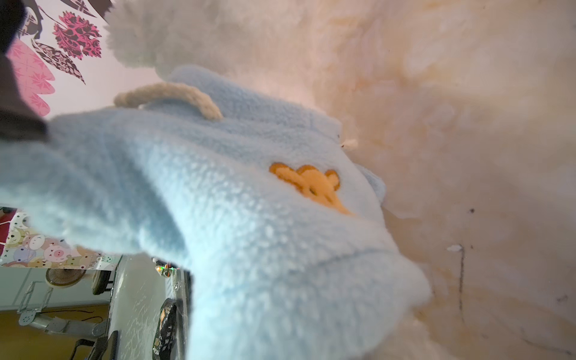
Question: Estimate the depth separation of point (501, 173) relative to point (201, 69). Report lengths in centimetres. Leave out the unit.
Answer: 3.0

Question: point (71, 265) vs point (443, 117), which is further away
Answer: point (71, 265)

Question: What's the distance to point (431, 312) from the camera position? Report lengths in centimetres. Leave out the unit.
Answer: 11.1

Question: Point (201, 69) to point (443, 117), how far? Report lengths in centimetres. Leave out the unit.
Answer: 14.9

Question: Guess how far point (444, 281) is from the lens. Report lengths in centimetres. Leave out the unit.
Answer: 11.1

